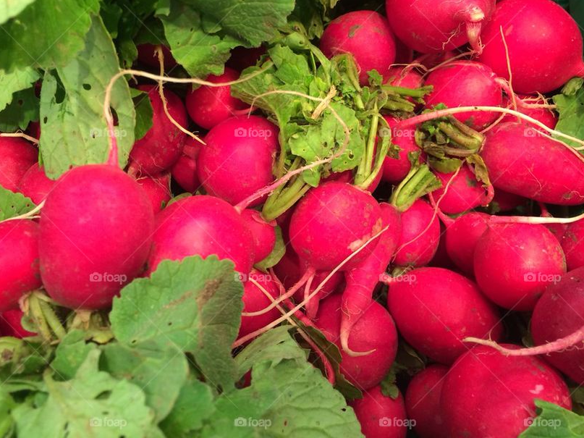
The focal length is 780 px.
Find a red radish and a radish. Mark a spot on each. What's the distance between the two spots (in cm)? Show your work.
Red radish: pixel (93, 235), depth ≈ 20.2 cm
Radish: pixel (441, 312), depth ≈ 26.4 cm
Difference across the image ≈ 11.0 cm
Depth difference = 26.4 - 20.2 = 6.2 cm
Total distance = sqrt(difference across the image^2 + depth difference^2) = sqrt(11.0^2 + 6.2^2) = 12.6 cm
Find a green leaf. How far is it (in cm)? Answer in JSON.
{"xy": [84, 108], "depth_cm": 23.5}
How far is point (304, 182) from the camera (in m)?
0.254
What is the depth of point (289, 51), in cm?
26.1
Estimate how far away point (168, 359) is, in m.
0.188
